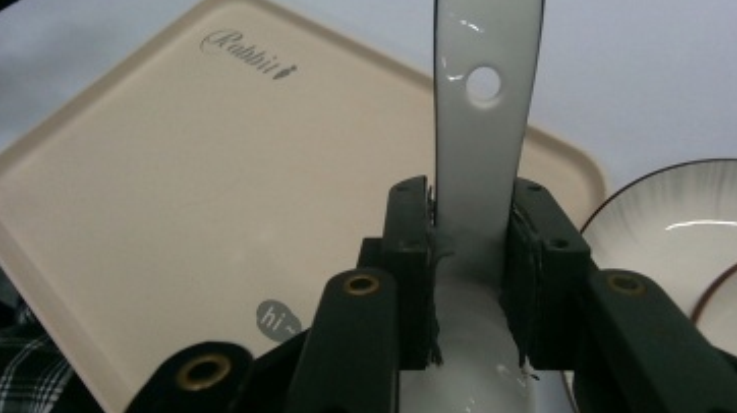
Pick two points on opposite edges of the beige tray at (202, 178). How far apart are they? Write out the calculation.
Real size ≈ 27.2 cm
Opposite edges: (45, 323), (390, 60)
Size in the image = √((390 − 45)² + (323 − 60)²) = 434 px
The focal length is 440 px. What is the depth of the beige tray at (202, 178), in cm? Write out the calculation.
Depth = focal length × real size / size in the image = 440 × 27.2 / 434 = 27.6 cm
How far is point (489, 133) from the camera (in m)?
0.083
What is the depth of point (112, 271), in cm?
27.6
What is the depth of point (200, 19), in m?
0.387
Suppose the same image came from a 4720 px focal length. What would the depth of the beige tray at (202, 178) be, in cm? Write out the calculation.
Depth = focal length × real size / size in the image = 4720 × 27.2 / 434 = 295.8 cm
